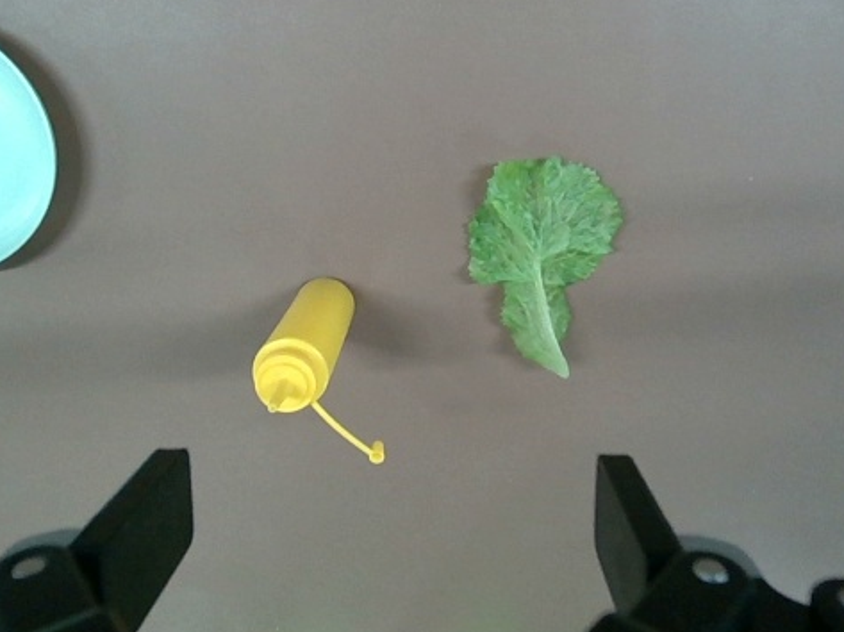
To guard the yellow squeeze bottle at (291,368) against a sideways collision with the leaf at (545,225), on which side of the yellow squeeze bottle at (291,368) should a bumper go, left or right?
right

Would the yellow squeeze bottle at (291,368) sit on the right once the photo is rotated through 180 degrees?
yes

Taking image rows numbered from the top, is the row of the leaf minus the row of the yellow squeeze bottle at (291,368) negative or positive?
negative

